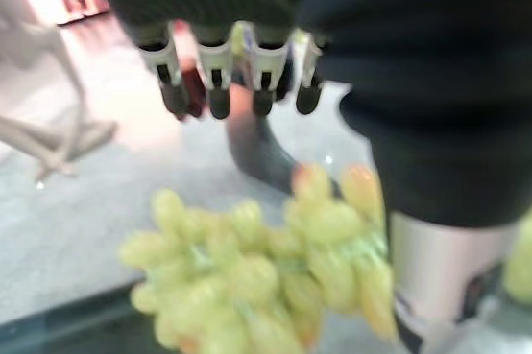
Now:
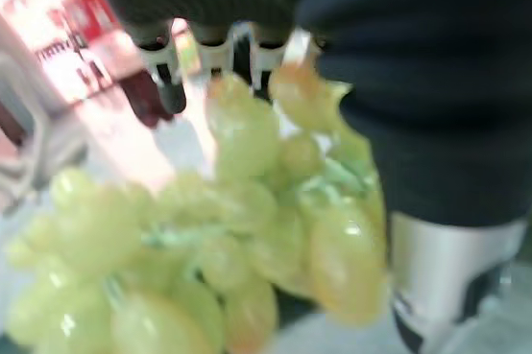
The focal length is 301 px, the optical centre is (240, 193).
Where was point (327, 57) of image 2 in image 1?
on the gripper
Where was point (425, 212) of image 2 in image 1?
on the gripper
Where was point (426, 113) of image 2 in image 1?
on the gripper
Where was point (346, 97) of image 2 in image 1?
on the gripper
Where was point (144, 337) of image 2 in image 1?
out of view
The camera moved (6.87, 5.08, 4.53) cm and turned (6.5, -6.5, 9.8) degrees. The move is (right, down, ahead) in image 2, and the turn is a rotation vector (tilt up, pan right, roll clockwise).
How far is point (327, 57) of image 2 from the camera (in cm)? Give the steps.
Match in image 1: it moves with the camera, so can't triangulate
Depth by eye ≈ 6.0 cm
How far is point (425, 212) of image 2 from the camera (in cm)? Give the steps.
Match in image 1: it moves with the camera, so can't triangulate
Depth by eye ≈ 6.2 cm
